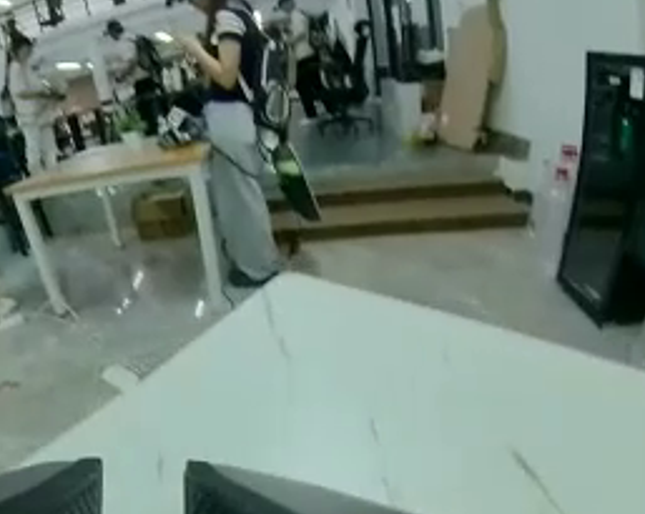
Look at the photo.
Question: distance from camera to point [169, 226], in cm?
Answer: About 284 cm

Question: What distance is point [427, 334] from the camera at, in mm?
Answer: About 447 mm

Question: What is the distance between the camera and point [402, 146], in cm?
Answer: About 384 cm

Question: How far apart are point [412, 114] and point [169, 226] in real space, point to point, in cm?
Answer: About 282 cm

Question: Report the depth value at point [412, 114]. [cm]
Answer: About 416 cm

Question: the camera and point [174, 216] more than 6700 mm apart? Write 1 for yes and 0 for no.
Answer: 0

